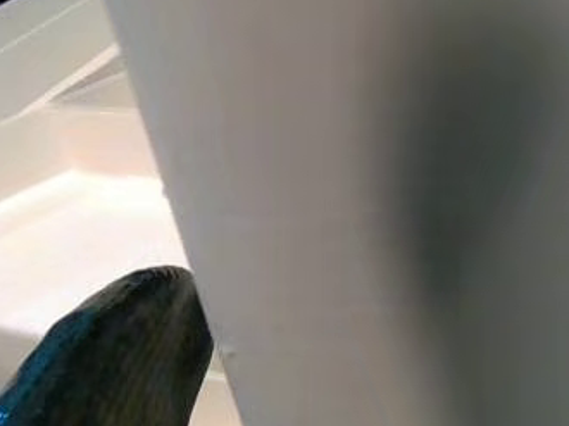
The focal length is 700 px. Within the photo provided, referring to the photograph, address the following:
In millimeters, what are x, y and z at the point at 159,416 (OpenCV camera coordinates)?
(-13, 21, 75)

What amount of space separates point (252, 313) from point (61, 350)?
0.019 meters

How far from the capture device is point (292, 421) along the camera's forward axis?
7.4 centimetres

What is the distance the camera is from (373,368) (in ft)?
0.205

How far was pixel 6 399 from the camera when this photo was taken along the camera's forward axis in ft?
0.219

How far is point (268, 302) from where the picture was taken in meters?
0.067

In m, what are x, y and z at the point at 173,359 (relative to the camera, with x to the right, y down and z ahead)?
(-0.012, 0.016, 0.078)

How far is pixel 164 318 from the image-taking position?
0.078 metres

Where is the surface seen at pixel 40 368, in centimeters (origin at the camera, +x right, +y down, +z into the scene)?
(-2.3, 1.5, 7.0)

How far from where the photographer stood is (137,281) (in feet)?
0.264

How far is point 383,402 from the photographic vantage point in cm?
6.4

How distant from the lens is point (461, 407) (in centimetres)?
6.3

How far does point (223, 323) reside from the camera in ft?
0.251
